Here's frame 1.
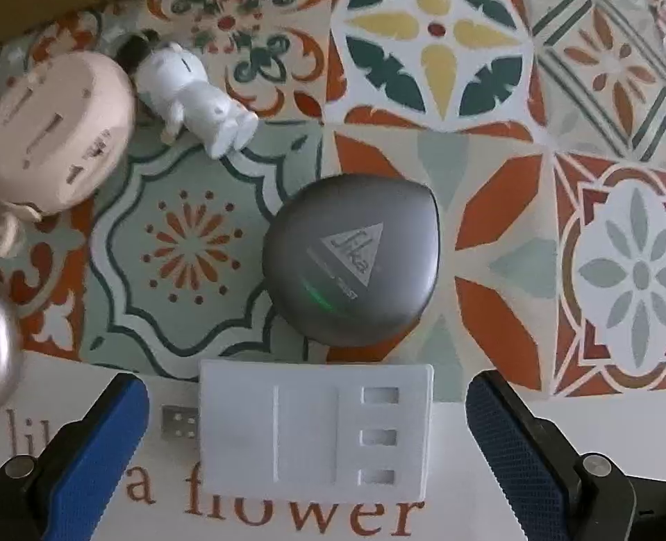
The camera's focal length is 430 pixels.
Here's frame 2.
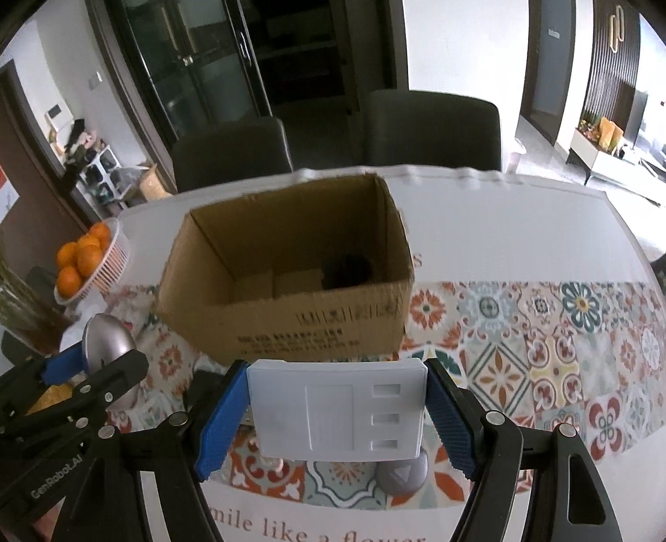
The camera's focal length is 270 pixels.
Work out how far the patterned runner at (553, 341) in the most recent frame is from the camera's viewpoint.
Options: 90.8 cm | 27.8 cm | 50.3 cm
27.8 cm
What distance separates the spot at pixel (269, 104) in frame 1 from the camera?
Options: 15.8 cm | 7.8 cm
15.8 cm
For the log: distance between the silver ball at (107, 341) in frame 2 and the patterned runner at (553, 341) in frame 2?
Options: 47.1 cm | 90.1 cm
47.1 cm
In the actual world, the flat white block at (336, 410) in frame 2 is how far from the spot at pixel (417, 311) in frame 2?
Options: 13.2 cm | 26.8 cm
26.8 cm
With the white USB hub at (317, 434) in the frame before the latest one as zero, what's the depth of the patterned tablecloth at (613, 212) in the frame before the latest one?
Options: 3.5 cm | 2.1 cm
2.1 cm
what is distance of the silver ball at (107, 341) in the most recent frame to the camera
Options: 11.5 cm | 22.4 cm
11.5 cm
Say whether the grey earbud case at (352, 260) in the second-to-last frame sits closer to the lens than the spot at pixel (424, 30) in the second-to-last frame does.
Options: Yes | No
Yes
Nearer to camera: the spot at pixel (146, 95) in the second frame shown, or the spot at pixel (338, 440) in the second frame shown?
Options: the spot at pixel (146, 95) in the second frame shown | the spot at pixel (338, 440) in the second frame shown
the spot at pixel (338, 440) in the second frame shown
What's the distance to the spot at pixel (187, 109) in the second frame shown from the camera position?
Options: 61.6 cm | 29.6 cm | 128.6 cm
128.6 cm
